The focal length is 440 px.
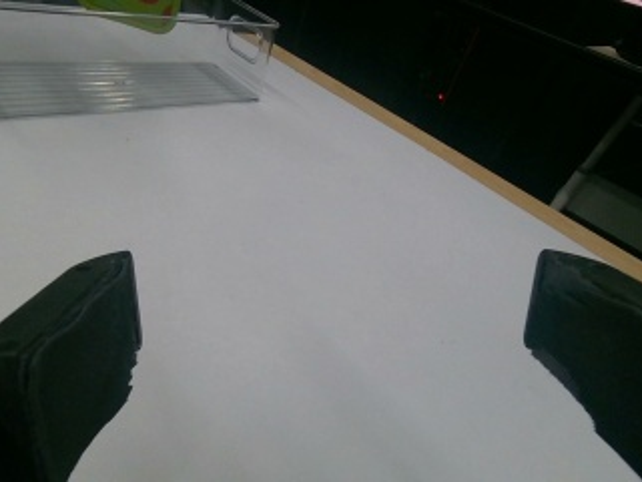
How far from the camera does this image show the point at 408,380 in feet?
0.712

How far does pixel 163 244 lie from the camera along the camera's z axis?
0.778 ft

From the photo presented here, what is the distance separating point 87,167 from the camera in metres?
0.269

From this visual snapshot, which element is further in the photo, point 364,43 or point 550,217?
point 364,43

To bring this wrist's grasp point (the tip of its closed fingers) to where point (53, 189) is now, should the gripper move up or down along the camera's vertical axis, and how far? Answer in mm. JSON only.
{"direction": "up", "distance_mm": 36}

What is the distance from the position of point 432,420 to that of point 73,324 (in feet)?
0.587

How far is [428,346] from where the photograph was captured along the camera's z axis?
0.240 m

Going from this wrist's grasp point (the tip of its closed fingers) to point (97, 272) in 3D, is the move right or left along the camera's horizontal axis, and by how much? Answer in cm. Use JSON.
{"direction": "left", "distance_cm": 4.4}

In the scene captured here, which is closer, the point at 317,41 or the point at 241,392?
the point at 241,392

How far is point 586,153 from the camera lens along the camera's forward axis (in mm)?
1507

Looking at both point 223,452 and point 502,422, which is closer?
point 223,452

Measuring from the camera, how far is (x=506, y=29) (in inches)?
40.57

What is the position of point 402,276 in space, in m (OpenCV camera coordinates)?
(0.051, 0.022, 0.281)

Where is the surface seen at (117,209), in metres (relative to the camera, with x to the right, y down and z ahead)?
(-0.119, -0.018, 0.248)

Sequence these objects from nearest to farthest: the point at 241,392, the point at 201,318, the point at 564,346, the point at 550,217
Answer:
1. the point at 564,346
2. the point at 241,392
3. the point at 201,318
4. the point at 550,217

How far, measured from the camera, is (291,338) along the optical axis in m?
0.215

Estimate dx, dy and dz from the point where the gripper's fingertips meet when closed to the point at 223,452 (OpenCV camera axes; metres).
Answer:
(-0.039, 0.074, 0.050)

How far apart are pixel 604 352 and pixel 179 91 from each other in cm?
38.2

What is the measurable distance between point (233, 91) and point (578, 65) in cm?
90.3

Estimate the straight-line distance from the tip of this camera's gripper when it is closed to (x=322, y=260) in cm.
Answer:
15.7

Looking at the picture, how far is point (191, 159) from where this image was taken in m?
0.312

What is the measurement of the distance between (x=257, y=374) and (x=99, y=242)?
4.40 inches

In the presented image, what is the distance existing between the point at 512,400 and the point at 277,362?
123mm

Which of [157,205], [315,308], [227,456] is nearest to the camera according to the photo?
[227,456]

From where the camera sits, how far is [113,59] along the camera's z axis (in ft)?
1.031

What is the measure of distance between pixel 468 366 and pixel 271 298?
11.1cm

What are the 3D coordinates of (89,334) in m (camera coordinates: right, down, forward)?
(-0.038, 0.015, 0.069)
